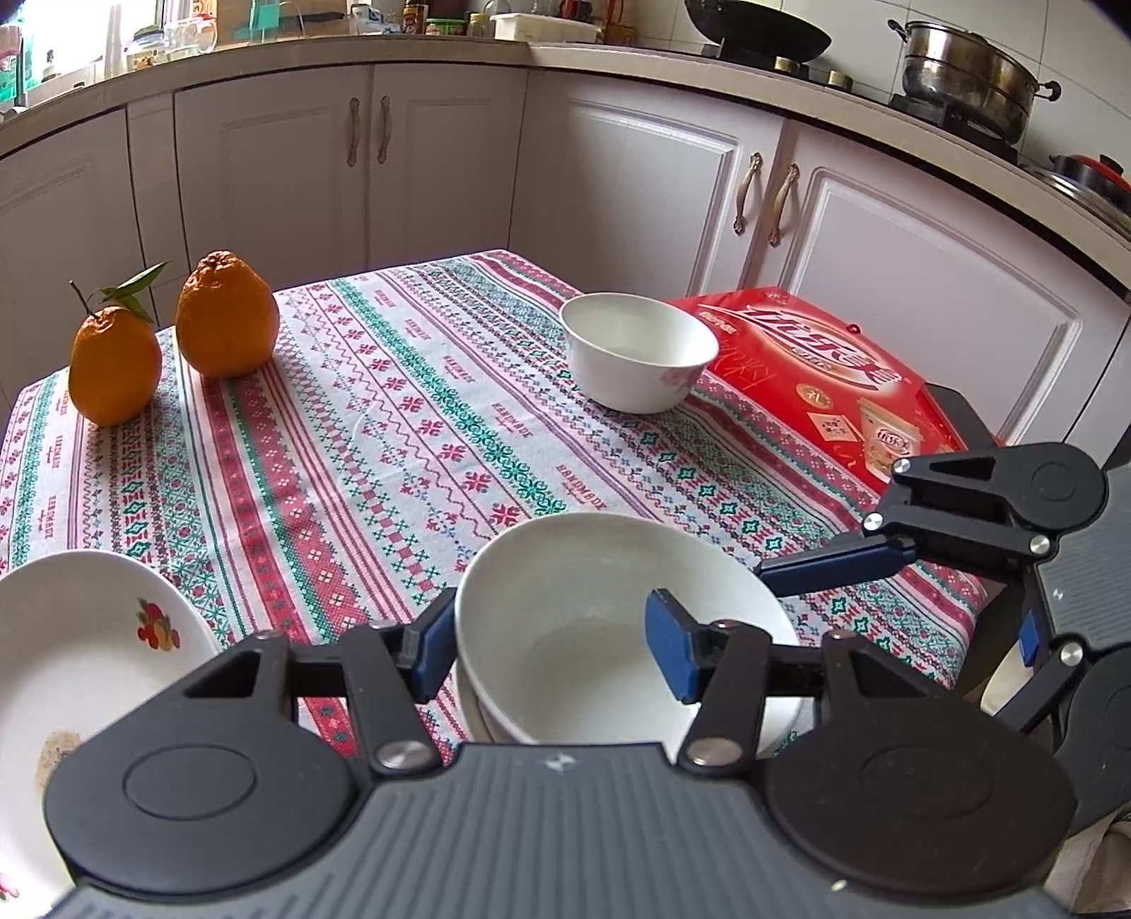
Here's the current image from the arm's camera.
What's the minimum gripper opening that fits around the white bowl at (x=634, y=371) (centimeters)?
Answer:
8.7 cm
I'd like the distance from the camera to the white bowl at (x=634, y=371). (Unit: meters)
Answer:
0.311 m
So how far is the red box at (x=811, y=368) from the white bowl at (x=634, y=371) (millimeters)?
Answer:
280 mm
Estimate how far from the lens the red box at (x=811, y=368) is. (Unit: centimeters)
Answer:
48.9 cm
